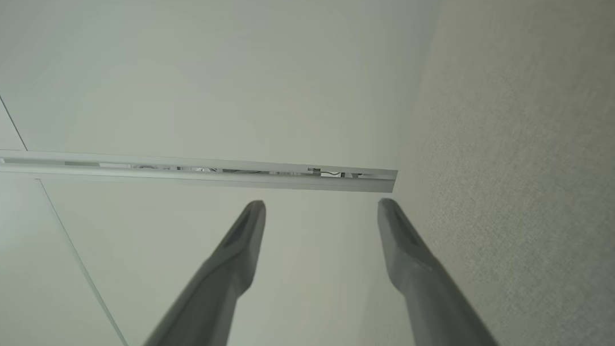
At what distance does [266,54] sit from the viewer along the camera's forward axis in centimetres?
63.8

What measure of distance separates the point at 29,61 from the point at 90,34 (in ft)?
0.572

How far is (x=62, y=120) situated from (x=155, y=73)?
11.37 inches

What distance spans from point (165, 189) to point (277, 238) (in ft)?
1.177

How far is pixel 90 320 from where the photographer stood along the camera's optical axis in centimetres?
106.5

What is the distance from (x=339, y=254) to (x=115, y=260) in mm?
742

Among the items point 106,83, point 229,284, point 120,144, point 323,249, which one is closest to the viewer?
point 229,284

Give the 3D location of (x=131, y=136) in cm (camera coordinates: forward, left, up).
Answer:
(73.8, 45.3, 9.3)

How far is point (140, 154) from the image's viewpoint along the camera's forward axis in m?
0.762

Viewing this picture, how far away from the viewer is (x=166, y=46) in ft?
2.071

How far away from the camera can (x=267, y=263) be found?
3.090ft

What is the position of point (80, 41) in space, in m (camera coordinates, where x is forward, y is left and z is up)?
(0.624, 0.497, 0.289)

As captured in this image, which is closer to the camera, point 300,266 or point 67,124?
point 67,124

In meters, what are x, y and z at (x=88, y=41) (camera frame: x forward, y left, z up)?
(0.625, 0.480, 0.287)

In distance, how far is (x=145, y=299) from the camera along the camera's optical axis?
102.5cm

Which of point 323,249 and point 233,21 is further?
point 323,249

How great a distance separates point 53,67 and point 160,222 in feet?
1.534

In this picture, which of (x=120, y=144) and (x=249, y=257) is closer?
(x=249, y=257)

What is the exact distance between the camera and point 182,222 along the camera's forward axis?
861 millimetres

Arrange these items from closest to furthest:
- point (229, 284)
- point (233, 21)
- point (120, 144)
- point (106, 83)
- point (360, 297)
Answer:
point (229, 284), point (233, 21), point (106, 83), point (120, 144), point (360, 297)

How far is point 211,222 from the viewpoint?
2.826 feet

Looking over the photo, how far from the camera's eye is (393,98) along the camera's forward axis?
679 mm

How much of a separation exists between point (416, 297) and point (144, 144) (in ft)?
2.695
